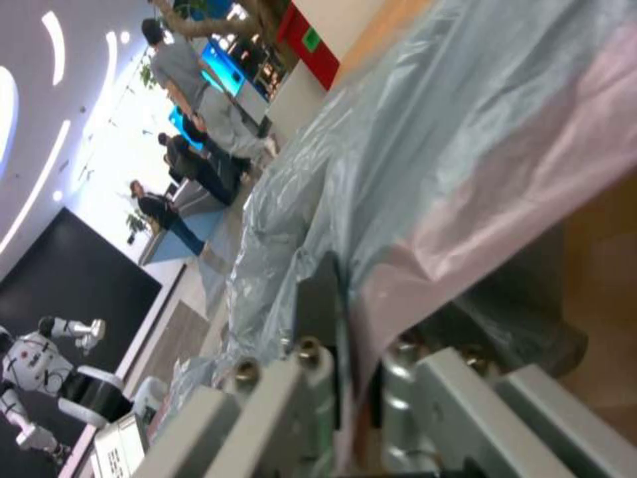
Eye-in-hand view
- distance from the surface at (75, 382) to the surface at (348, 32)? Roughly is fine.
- ~237 cm
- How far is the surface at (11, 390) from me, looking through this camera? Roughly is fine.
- ~204 cm
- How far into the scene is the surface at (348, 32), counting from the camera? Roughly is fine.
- ~70 cm
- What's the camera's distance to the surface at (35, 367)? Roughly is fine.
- ~200 cm
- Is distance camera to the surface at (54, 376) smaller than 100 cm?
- nope
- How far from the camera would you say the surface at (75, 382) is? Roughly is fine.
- ~206 cm
